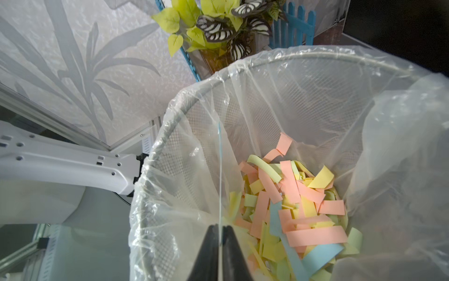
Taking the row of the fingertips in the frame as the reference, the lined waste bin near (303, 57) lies above it.
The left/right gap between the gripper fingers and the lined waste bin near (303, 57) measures 3.3 inches right.
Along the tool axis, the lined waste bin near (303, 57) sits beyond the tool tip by 4.5 inches.
